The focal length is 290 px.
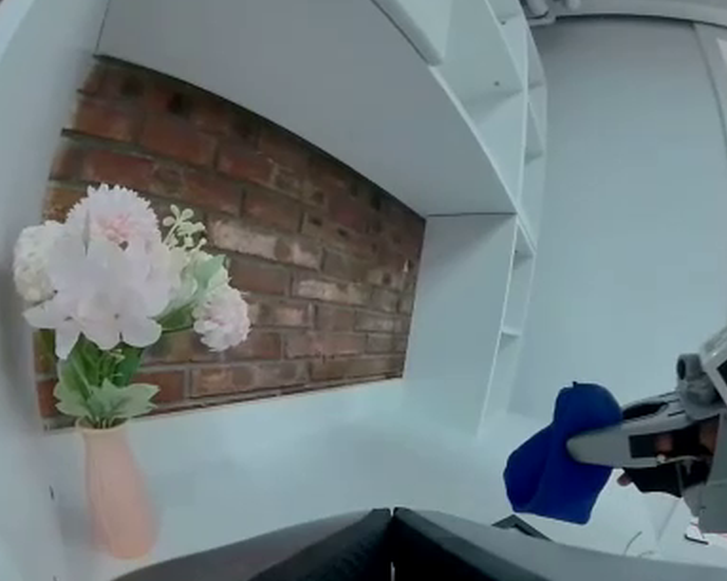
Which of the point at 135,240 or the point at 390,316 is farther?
the point at 390,316

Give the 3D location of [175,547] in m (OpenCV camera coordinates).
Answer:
(-0.189, 0.228, 0.177)

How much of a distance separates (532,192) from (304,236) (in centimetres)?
70.9

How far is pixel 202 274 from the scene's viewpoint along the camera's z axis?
19.2 cm

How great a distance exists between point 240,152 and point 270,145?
0.203ft

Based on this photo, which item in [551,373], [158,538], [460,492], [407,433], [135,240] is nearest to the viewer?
[135,240]

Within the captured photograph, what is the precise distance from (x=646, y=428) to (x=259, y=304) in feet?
1.772

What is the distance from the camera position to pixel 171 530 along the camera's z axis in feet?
0.646

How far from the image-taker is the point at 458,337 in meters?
0.632

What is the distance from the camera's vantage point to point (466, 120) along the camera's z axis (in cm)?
35.9

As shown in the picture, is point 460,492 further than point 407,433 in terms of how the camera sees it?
No

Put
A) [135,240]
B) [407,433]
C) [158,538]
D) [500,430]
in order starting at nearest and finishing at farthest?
1. [135,240]
2. [158,538]
3. [407,433]
4. [500,430]

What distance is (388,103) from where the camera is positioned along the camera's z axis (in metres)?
0.360

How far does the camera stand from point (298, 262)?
563mm

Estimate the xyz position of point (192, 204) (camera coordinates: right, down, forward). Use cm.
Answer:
(-25.2, -13.8, 41.0)

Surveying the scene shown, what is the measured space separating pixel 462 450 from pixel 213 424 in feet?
1.476

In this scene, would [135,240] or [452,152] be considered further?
[452,152]

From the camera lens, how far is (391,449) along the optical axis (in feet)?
1.507

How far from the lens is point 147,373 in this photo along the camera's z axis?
35.8cm

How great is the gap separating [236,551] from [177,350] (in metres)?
0.416

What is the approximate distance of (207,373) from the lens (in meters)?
0.428

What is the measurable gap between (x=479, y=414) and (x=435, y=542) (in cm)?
59.0

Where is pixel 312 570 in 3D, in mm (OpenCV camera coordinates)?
(-15, 69, 50)
